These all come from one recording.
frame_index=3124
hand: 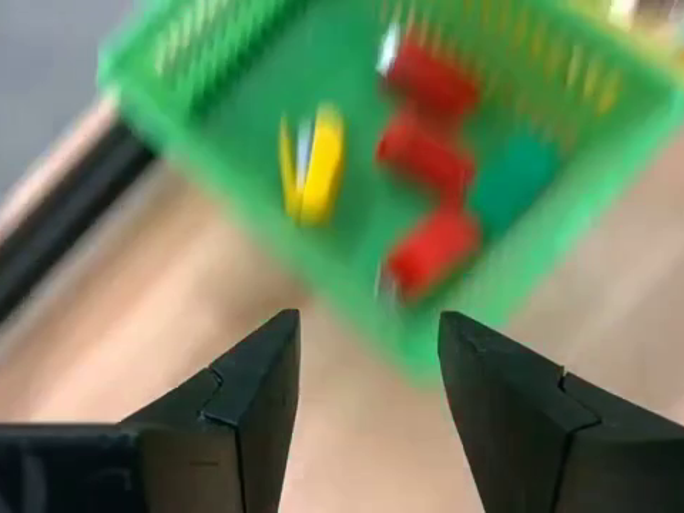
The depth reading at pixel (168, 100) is 7 inches.
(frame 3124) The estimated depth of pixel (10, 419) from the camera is 8 inches.
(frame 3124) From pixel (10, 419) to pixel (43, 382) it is 1 inch.
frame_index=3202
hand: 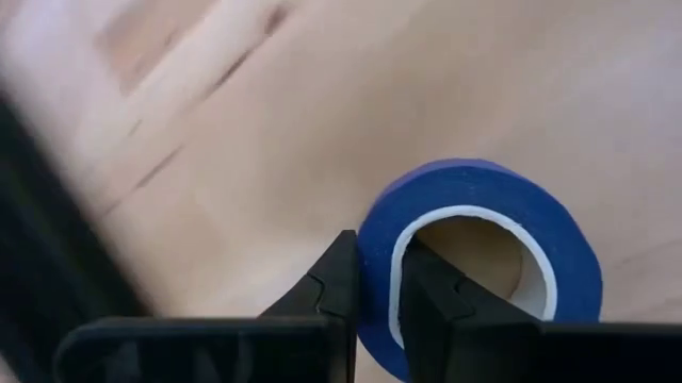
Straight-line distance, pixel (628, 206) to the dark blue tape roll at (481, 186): 2 inches.
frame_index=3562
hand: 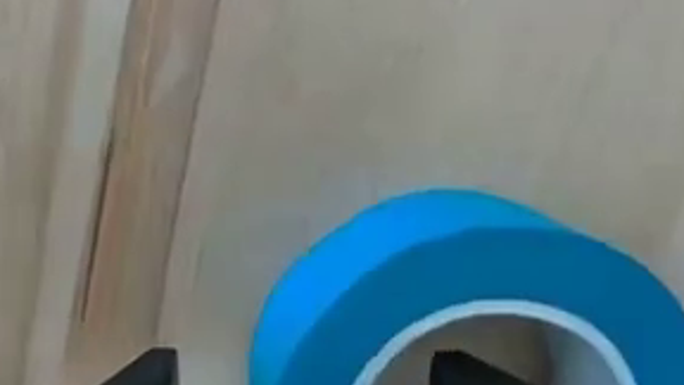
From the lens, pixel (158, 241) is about 5 inches away.
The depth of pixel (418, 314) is 4 inches.
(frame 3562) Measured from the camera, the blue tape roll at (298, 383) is 4 inches away.
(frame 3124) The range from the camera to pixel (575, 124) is 7 inches.
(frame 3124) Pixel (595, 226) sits 7 inches from the camera.
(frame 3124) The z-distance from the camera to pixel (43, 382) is 8 inches.
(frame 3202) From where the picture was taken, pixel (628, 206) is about 4 inches away.
